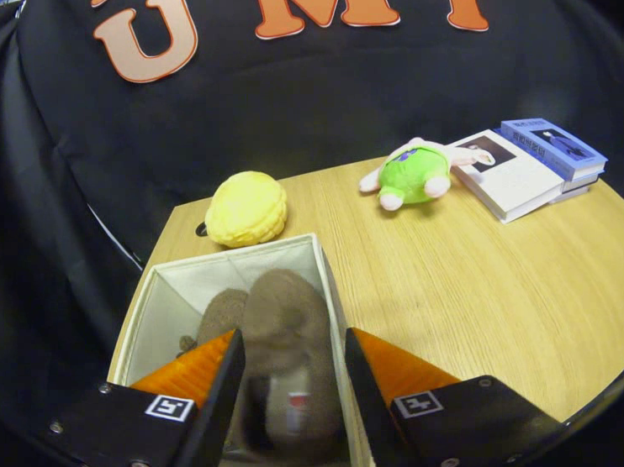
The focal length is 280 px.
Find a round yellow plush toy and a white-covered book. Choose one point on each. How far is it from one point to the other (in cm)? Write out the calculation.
Round yellow plush toy: at (247, 211), depth ≈ 46.7 cm
White-covered book: at (512, 181), depth ≈ 40.3 cm
Offset in the image plane ≈ 50.3 cm
Depth offset = 46.7 - 40.3 = 6.4 cm
Total distance = √(offset in the image plane² + depth offset²) = √(50.3² + 6.4²) = 50.7 cm
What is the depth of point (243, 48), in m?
0.539
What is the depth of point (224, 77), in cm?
59.4
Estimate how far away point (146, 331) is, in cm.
23.5
